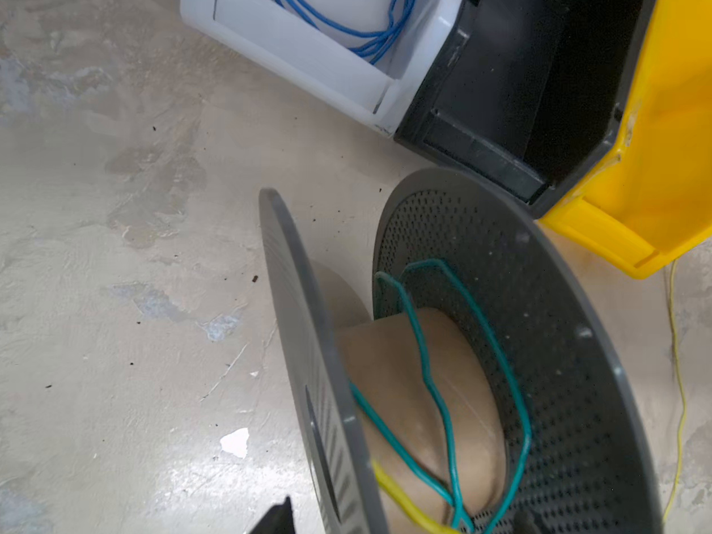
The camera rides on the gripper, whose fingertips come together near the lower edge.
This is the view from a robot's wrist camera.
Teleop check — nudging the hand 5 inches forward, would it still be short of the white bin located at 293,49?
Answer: Yes
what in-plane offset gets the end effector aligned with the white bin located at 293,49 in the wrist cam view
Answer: 2.1 inches left / 4.5 inches up
